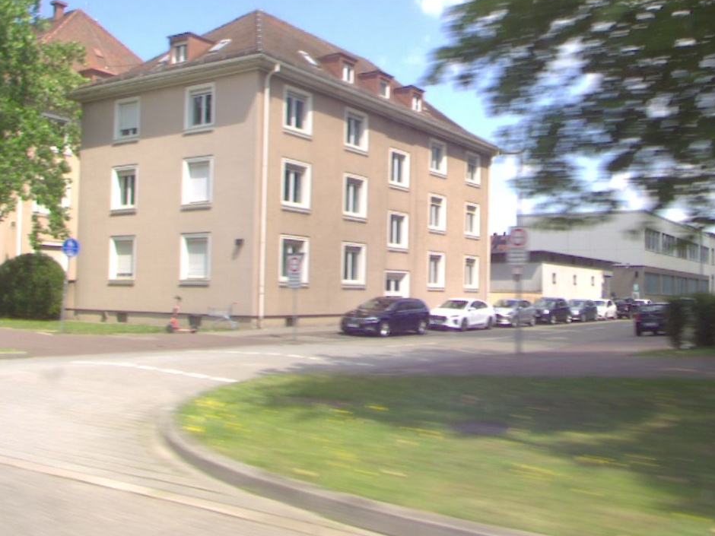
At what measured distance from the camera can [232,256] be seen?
29909 mm

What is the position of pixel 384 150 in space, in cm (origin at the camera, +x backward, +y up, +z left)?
(-3621, 551, -135)

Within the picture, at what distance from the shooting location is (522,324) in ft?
129

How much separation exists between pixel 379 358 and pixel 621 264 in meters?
61.5

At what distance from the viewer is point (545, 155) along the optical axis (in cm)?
877

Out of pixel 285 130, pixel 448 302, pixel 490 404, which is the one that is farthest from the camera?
pixel 448 302

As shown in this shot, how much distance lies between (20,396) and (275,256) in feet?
64.0

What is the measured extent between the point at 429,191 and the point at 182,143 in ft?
44.4

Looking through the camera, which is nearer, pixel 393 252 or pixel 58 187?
pixel 58 187

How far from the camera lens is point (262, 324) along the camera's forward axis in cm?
2934

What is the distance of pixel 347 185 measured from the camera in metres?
34.1

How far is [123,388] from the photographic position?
12.2 m

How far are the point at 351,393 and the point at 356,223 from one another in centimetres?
2439

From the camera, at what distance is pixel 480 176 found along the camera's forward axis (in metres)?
44.4

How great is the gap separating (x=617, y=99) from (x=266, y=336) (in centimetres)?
2056

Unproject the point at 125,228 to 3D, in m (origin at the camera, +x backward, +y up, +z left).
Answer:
(-33.96, 1.68, 10.13)

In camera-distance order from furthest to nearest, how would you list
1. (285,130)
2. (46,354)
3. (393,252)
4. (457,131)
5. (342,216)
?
(457,131) > (393,252) > (342,216) > (285,130) > (46,354)

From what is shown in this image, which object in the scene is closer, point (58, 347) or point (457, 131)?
point (58, 347)

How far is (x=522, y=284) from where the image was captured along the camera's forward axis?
53000 millimetres

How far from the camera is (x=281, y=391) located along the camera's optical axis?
1097 centimetres

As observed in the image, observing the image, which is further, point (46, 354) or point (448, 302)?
point (448, 302)

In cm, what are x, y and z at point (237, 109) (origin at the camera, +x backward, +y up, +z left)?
(-3006, 605, 467)

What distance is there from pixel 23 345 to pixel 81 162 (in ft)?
65.4
